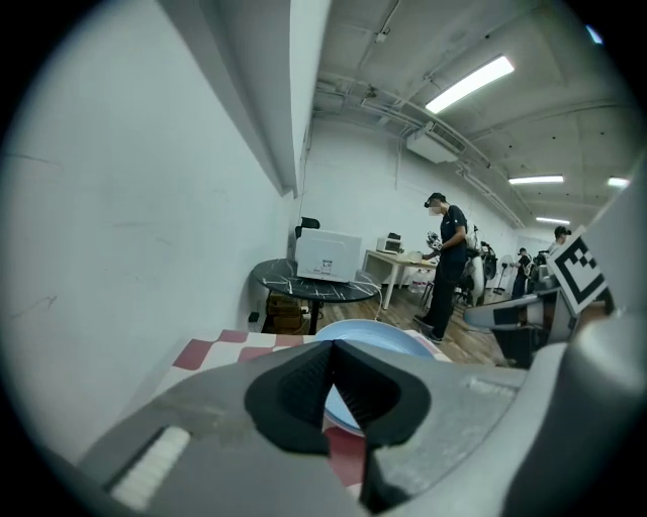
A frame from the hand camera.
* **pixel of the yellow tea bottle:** no yellow tea bottle visible
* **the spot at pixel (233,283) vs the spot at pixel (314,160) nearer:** the spot at pixel (233,283)
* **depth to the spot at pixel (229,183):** 0.5 m
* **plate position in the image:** (375,333)
